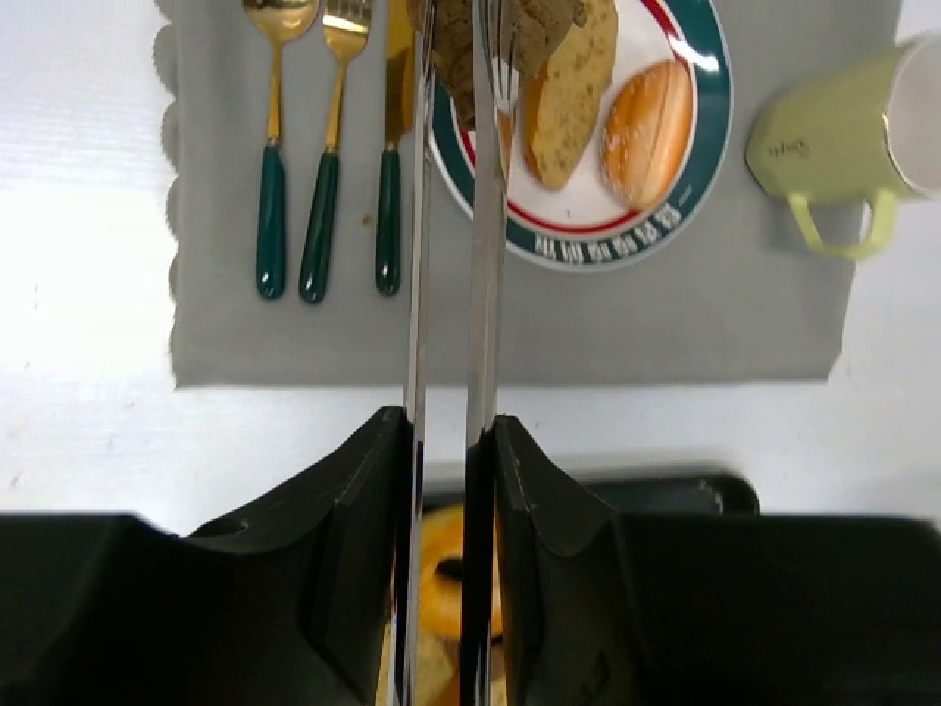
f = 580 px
**Question:** Suppose a hand passes sideways just in front of the lens, blocking the pale green cup later than the pale bun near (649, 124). From which side, right or left, did it enter?
**Answer:** Left.

**Question:** In the camera view, does sliding the pale bun away from the pale green cup mean moving it right or left?
**Answer:** Left.

